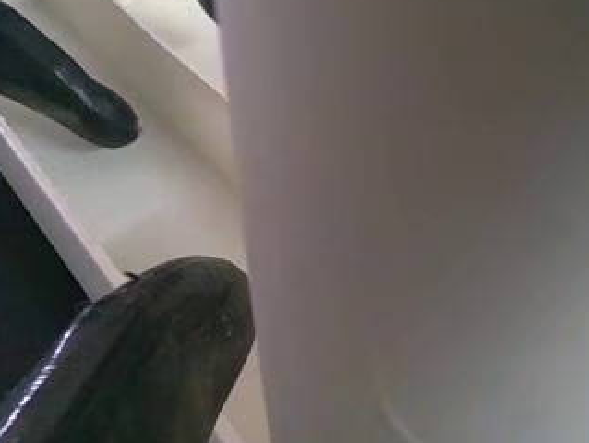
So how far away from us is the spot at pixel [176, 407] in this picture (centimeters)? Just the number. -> 7.7
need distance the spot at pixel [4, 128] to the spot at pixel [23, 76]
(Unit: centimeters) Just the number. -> 3.1
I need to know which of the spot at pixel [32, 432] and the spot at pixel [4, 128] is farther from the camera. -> spot at pixel [4, 128]
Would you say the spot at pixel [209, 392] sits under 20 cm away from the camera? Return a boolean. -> True
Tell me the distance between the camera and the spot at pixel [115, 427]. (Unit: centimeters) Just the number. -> 6.8
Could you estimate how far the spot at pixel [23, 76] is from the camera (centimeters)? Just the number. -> 22.2
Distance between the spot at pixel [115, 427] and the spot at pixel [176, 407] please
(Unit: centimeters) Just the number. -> 1.0
